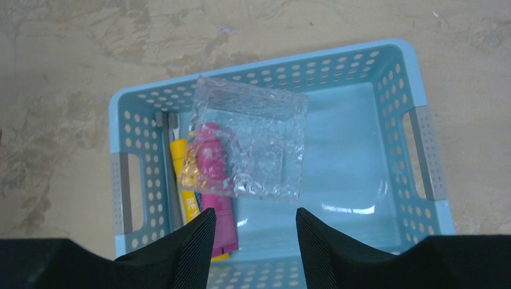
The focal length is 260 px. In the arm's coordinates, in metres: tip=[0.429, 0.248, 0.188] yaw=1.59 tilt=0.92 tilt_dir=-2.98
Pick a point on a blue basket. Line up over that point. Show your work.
Blue basket: pixel (359, 80)
Spot straight below the gripper: (282, 202)
Gap right in the image: about 0.093 m
Gap up in the image: about 0.139 m
Image right, in the arm's axes = (cos(yaw), sin(yaw)) = (cos(1.59), sin(1.59)) = (-0.019, 1.000)
Image up, in the arm's axes = (-sin(yaw), cos(yaw)) = (-1.000, -0.019)
Move = gap right * image right + gap up * image up = 0.093 * (-0.019, 1.000) + 0.139 * (-1.000, -0.019) = (-0.141, 0.090) m
Target = tip + move = (0.429, 0.248) + (-0.141, 0.090) = (0.288, 0.338) m
Distance to move = sqrt((-0.141)^2 + 0.090^2) = 0.167 m
Already lined up (within 0.02 m)? 0.167 >= 0.02, so no
